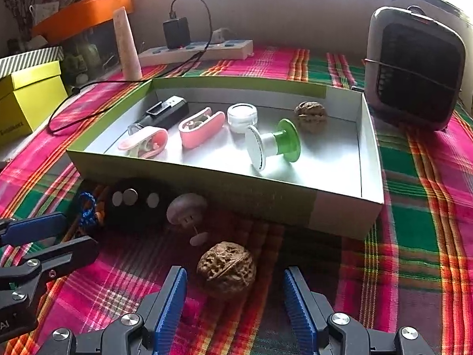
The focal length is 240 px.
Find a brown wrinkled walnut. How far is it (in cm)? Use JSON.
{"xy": [226, 268], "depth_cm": 11.0}
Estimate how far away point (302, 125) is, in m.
0.197
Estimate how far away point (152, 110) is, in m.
0.220
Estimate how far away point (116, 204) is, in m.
0.150
